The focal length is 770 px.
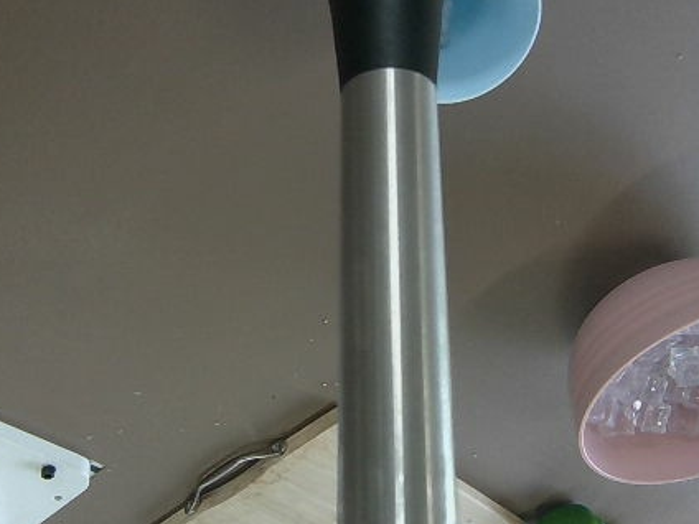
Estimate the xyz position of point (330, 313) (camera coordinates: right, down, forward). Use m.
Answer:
(-0.014, 0.038, 0.556)

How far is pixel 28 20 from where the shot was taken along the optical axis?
1.254 feet

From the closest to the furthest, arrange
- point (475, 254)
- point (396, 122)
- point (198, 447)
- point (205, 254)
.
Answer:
1. point (396, 122)
2. point (205, 254)
3. point (475, 254)
4. point (198, 447)

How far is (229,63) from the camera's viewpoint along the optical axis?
16.38 inches

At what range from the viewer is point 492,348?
61.4cm

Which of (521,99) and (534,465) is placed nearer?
(521,99)

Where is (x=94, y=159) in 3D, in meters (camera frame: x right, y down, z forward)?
(-0.147, -0.059, 0.441)

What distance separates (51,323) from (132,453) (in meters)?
0.158

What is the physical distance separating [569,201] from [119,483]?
0.429m

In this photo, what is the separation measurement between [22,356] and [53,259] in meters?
0.093

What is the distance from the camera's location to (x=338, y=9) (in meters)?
0.170

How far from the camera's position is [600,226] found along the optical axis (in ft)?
1.789

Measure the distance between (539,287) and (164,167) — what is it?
0.292 m

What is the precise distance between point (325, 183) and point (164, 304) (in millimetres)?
142

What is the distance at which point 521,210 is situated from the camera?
523 millimetres

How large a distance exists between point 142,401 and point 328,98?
0.938ft

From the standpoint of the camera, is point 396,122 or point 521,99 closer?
point 396,122

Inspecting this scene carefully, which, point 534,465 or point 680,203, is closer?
point 680,203

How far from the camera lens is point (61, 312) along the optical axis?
51.2 centimetres

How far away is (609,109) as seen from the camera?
480 mm

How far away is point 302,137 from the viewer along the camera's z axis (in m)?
0.455

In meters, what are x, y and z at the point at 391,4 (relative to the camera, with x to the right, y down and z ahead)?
(0.009, -0.055, 0.163)

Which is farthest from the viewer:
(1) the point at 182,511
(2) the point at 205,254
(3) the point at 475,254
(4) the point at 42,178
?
(1) the point at 182,511
